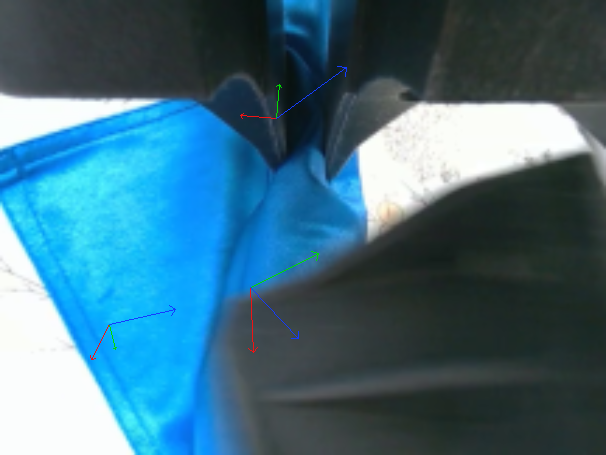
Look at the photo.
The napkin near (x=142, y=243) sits 13.0 cm from the camera.
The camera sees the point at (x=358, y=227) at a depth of 13.1 cm.
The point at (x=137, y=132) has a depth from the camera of 13.7 cm.
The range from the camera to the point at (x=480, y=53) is 3.1 cm.
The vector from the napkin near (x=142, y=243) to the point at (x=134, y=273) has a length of 1.0 cm.
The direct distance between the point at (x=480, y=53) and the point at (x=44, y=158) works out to 13.7 cm.
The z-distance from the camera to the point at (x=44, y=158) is 12.5 cm.
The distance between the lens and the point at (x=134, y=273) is 12.8 cm.
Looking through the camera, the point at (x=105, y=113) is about 13.8 cm away.
